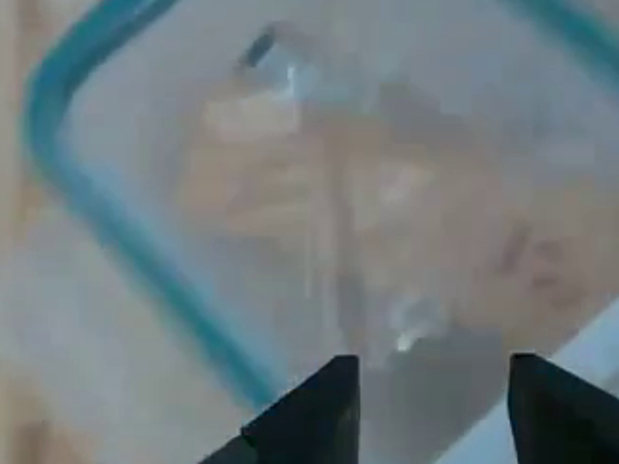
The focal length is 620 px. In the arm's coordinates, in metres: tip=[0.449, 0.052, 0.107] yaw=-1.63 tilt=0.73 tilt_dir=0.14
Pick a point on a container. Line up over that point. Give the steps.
Container: pixel (591, 236)
Spot straight below the gripper: (470, 442)
Error right in the picture ≈ 0.042 m
Error up in the picture ≈ 0.064 m
Picture right, in the arm's axes = (cos(yaw), sin(yaw)) = (cos(-1.63), sin(-1.63)) = (-0.059, -0.998)
Picture up, in the arm's axes = (-sin(yaw), cos(yaw)) = (0.998, -0.059)
Move = error right × picture right + error up × picture up = 0.042 × (-0.059, -0.998) + 0.064 × (0.998, -0.059) = (0.061, -0.046) m
Target = tip + move = (0.449, 0.052) + (0.061, -0.046) = (0.510, 0.006) m
Length of the move = √(0.061² + (-0.046)²) = 0.076 m
Already lined up (within 0.02 m)? 0.076 ≥ 0.02, so no
